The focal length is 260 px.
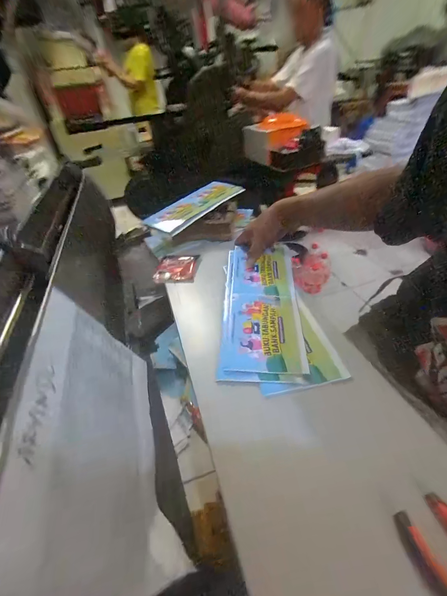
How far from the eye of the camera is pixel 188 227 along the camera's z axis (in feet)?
2.011

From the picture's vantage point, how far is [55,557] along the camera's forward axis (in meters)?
0.178

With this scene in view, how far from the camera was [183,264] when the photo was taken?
0.568 m

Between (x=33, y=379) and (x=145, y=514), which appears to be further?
(x=145, y=514)

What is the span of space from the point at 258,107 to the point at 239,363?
4.369ft

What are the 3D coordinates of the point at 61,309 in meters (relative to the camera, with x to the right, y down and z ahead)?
(-0.202, 0.015, 0.326)

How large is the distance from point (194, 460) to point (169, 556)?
2.210 feet

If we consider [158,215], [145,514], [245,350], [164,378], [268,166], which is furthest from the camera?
[268,166]

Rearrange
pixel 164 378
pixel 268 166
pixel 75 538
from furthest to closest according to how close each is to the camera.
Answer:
pixel 268 166 > pixel 164 378 > pixel 75 538

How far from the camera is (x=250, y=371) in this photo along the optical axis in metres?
0.357

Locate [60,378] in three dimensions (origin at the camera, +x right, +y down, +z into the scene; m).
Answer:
(-0.164, 0.080, 0.262)

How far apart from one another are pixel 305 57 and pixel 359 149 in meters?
0.632

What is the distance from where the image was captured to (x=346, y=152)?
1.160 m

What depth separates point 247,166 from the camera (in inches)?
45.92

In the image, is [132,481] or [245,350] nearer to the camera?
[132,481]

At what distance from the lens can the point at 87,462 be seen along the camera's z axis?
0.244 meters

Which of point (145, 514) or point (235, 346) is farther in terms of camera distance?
point (235, 346)

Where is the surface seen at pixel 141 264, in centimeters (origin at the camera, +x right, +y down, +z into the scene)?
(-45.1, -18.2, 143.6)

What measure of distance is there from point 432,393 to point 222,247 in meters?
0.482

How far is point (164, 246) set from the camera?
2.094ft

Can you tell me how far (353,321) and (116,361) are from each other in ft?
4.239

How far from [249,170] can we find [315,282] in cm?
57.9

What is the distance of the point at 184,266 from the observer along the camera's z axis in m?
0.563
